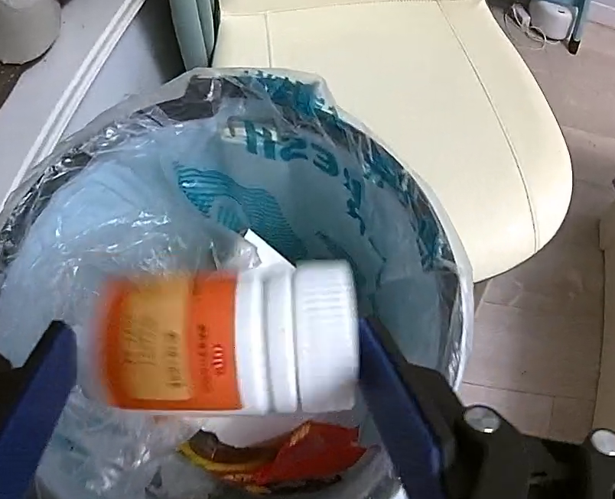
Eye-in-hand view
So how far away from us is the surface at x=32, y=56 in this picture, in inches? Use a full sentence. Along the camera's viewing axis, the surface at x=32, y=56 is 16 in out.
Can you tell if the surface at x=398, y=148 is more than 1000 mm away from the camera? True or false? False
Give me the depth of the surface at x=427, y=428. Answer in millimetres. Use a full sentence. Measured from the camera, the surface at x=427, y=428 is 80 mm away.
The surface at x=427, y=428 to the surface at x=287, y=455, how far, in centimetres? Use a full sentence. Measured in 3D, the distance from the surface at x=427, y=428 to the surface at x=287, y=455 is 19 cm.
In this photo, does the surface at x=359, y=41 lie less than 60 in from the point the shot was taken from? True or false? True
